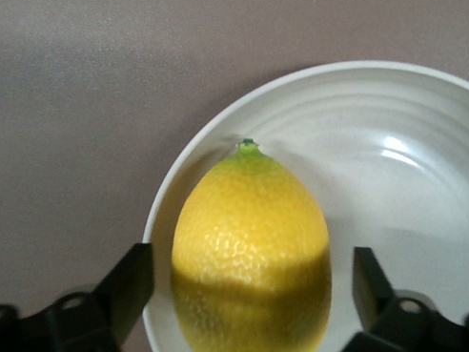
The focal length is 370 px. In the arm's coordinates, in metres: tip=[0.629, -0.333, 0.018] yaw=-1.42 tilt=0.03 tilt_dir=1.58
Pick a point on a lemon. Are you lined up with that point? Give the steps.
Lemon: pixel (250, 238)
Where the gripper would land: (253, 266)
Gap right in the picture ≈ 0.003 m
Gap up in the picture ≈ 0.029 m
Picture right, in the arm's axes = (cos(yaw), sin(yaw)) = (cos(-1.42), sin(-1.42)) = (0.150, -0.989)
Picture up, in the arm's axes = (-sin(yaw), cos(yaw)) = (0.989, 0.150)
Move = gap right × picture right + gap up × picture up = 0.003 × (0.150, -0.989) + 0.029 × (0.989, 0.150) = (0.029, 0.001) m
Goal = tip + move = (0.629, -0.333) + (0.029, 0.001) = (0.658, -0.332) m
Distance to move = √(0.029² + 0.001²) = 0.029 m
Lined up (within 0.02 m)? 0.029 ≥ 0.02, so no
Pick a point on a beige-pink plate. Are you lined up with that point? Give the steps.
Beige-pink plate: pixel (426, 209)
Where the gripper would land: (253, 266)
Gap right in the picture ≈ 0.081 m
Gap up in the picture ≈ 0.021 m
Picture right, in the arm's axes = (cos(yaw), sin(yaw)) = (cos(-1.42), sin(-1.42)) = (0.150, -0.989)
Picture up, in the arm's axes = (-sin(yaw), cos(yaw)) = (0.989, 0.150)
Move = gap right × picture right + gap up × picture up = 0.081 × (0.150, -0.989) + 0.021 × (0.989, 0.150) = (0.033, -0.077) m
Goal = tip + move = (0.629, -0.333) + (0.033, -0.077) = (0.662, -0.410) m
Distance to move = √(0.033² + (-0.077)²) = 0.084 m
Lined up (within 0.02 m)? 0.084 ≥ 0.02, so no
